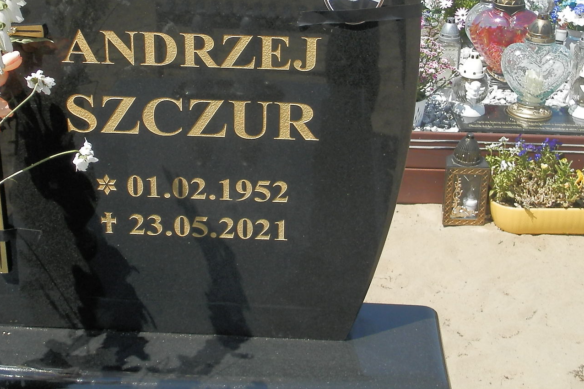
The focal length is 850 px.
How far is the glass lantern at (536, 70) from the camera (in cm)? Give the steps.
Edges: (537, 18), (537, 122)
Physical size ≈ 34.3 cm
Size in the image = 122 − 18 = 104 px
Depth = focal length × physical size ÷ size in the image = 850 × 34.3 ÷ 104 = 280.3 cm
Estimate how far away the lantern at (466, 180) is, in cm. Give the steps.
Edges: (468, 133), (465, 225)
Physical size ≈ 27.7 cm
Size in the image = √((468 − 465)² + (225 − 133)²) = 92 px
Depth = focal length × physical size ÷ size in the image = 850 × 27.7 ÷ 92 = 255.9 cm
